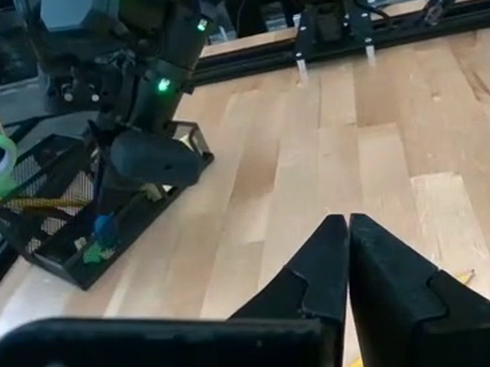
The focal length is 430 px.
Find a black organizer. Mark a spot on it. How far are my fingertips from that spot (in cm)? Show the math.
Where the fingertips would meet: pixel (345, 236), depth: about 11.0 cm
Black organizer: pixel (43, 216), depth: about 42.6 cm
Forward = object depth - fingertip depth = 42.6 - 11.0 = 31.6 cm
Right of the fingertips: about -26.9 cm
Down from the fingertips: about 3.6 cm
Total distance = sqrt(forward^2 + right^2 + down^2) = sqrt(31.6^2 + (-26.9)^2 + 3.6^2) = 41.7 cm
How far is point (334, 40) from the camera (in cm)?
66.9
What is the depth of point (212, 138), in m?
0.573
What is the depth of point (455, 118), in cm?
48.0
